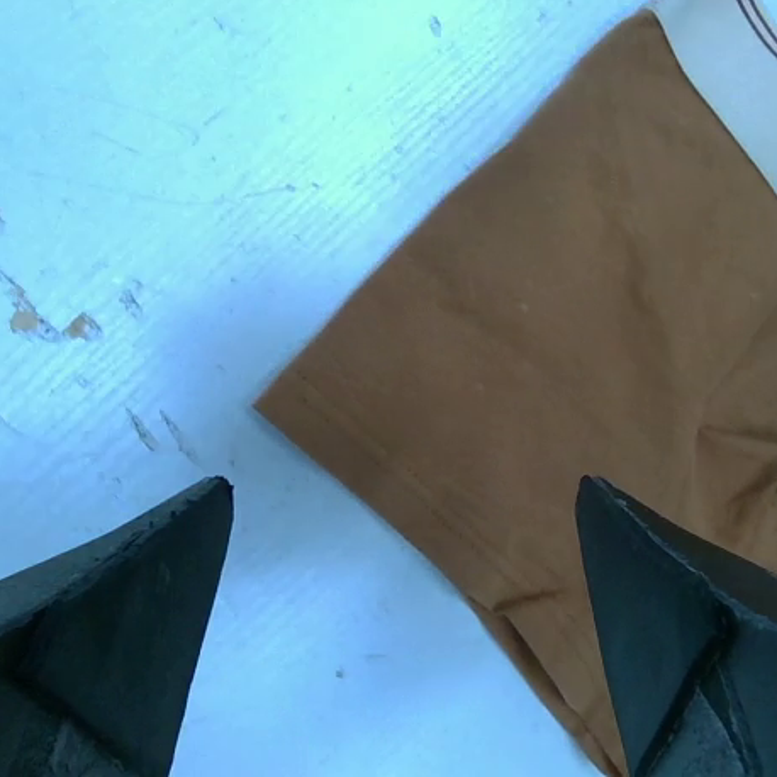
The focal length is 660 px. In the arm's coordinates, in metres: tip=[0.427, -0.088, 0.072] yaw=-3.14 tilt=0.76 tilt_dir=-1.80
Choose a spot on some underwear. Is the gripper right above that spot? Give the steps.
Underwear: pixel (652, 302)
Where the gripper would land: (373, 433)
Offset right in the picture ≈ 0.093 m
Offset up in the picture ≈ 0.041 m
Picture right, in the arm's axes = (cos(yaw), sin(yaw)) = (cos(-3.14), sin(-3.14)) = (-1.000, -0.002)
Picture up, in the arm's axes = (-sin(yaw), cos(yaw)) = (0.002, -1.000)
Move = offset right × picture right + offset up × picture up = 0.093 × (-1.000, -0.002) + 0.041 × (0.002, -1.000) = (-0.093, -0.041) m
New position = tip + move = (0.427, -0.088) + (-0.093, -0.041) = (0.334, -0.129) m
Distance to move = √((-0.093)² + (-0.041)²) = 0.102 m
Lined up (within 0.02 m)? 0.102 ≥ 0.02, so no
